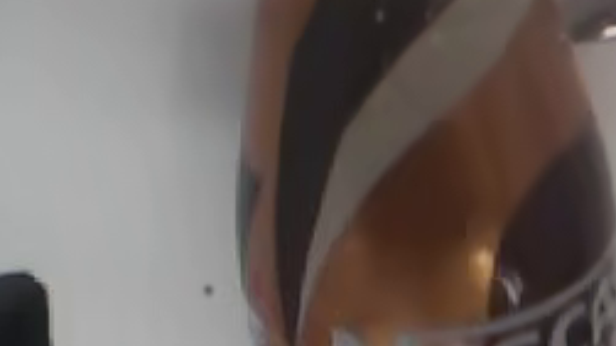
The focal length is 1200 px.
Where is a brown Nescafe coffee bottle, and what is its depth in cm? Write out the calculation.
Location: (433, 278)
Opposite edges: (249, 109), (582, 90)
Span in the image = √((582 − 249)² + (109 − 90)²) = 334 px
Physical span ≈ 4.6 cm
Depth = focal length × physical span / span in the image = 1200 × 4.6 / 334 = 16.5 cm
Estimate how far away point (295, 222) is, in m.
0.163
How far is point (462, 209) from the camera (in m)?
0.156
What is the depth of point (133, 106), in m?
0.206
